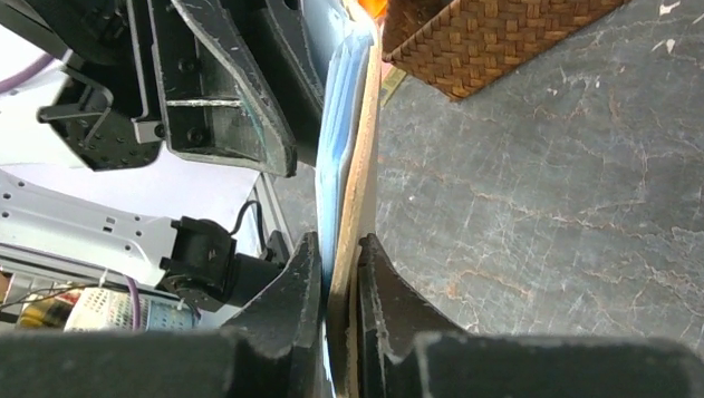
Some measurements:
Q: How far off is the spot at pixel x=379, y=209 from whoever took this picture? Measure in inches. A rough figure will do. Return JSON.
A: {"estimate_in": 18}
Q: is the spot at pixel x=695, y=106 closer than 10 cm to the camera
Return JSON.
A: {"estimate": false}
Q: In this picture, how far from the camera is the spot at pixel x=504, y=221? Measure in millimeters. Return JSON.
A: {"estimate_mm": 320}
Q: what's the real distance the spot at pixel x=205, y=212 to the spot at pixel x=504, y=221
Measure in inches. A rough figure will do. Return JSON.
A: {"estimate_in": 26}
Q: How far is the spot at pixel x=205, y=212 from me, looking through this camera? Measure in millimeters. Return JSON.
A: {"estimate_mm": 860}
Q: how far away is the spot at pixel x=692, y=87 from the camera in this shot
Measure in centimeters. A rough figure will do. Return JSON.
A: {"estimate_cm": 24}
